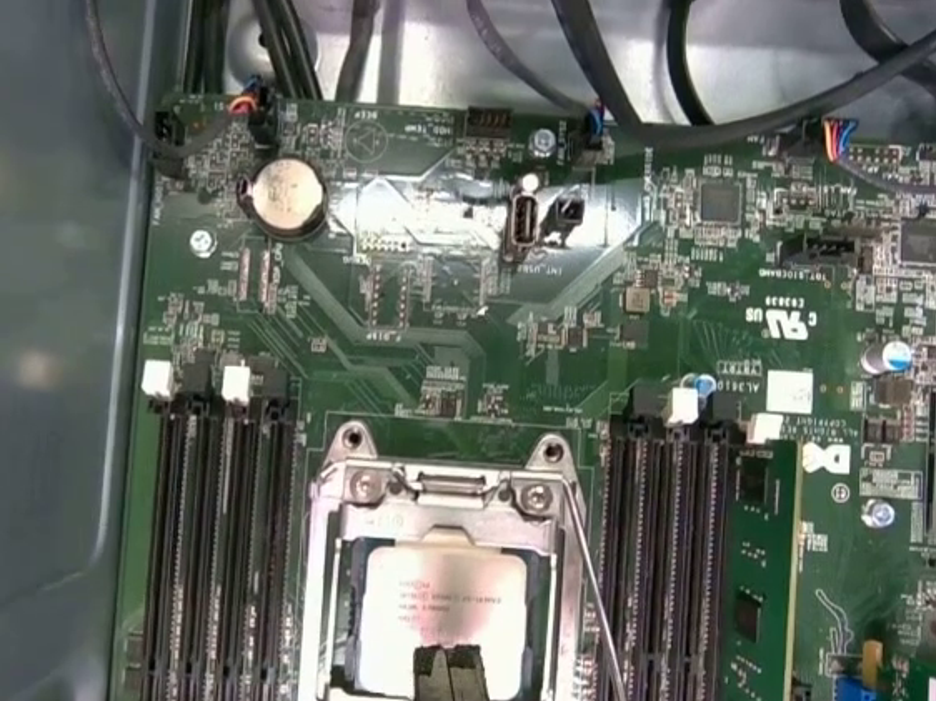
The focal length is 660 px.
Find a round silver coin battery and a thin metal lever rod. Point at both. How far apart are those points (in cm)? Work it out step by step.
Round silver coin battery: pixel (283, 193), depth ≈ 18.2 cm
Thin metal lever rod: pixel (597, 601), depth ≈ 18.1 cm
Gap in the image plane ≈ 14.2 cm
Depth gap = 18.2 - 18.1 = 0.1 cm
Total distance = √(gap in the image plane² + depth gap²) = √(14.2² + 0.1²) = 14.2 cm
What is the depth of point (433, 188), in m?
0.188
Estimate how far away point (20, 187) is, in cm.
13.2
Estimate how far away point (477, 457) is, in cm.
18.5
